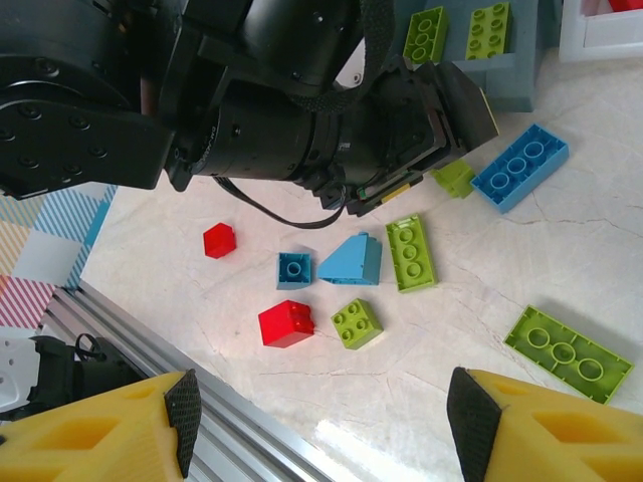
> If you stood behind the camera looking the way it points, which hand would be on the side of the small white plastic tray located at (595,34): left or right?
A. right
B. left
A
> Placing a thin print of this photo face down on a lightbox and looking down through the paper, which side would the small white plastic tray located at (595,34) appear on: right or left?
A. right
B. left
B
